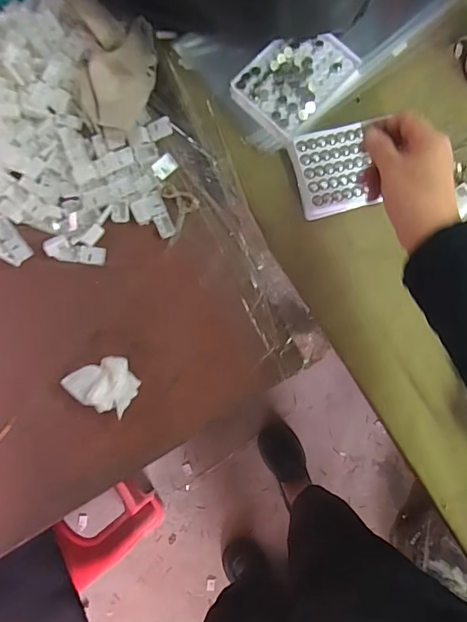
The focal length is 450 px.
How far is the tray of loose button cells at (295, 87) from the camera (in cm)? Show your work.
Edges: (253, 120), (336, 37)
Real size ≈ 13.5 cm
Apparent size = √((336 − 253)² + (120 − 37)²) = 117 px
Distance = focal length × real size ÷ apparent size = 450 × 13.5 ÷ 117 = 51.9 cm
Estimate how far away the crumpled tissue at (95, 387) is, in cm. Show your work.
Edges: (64, 377), (121, 418)
Real size ≈ 7.9 cm
Apparent size = √((121 − 64)² + (418 − 377)²) = 70 px
Distance = focal length × real size ÷ apparent size = 450 × 7.9 ÷ 70 = 50.8 cm
